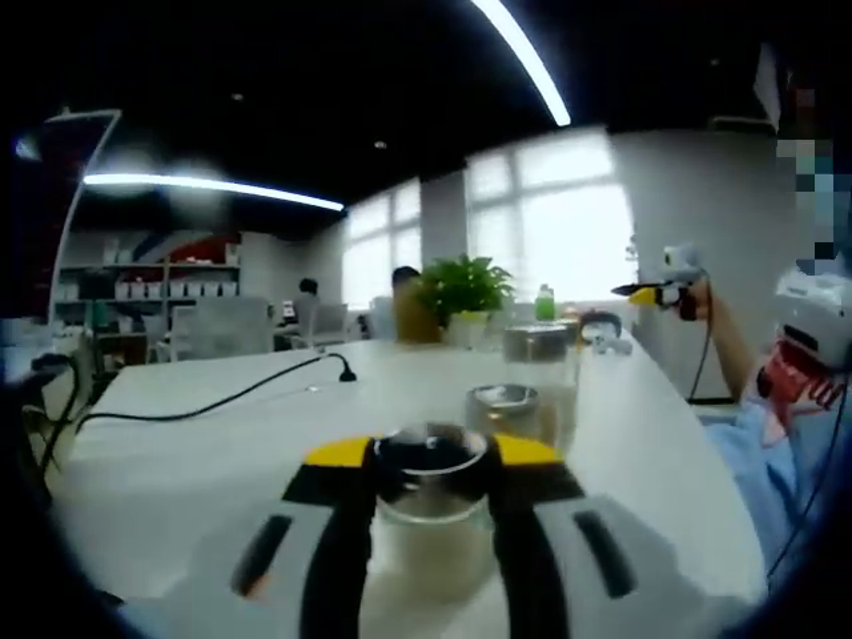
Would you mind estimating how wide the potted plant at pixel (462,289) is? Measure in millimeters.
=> Around 314 millimeters
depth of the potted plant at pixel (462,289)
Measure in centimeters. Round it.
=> Around 105 centimeters
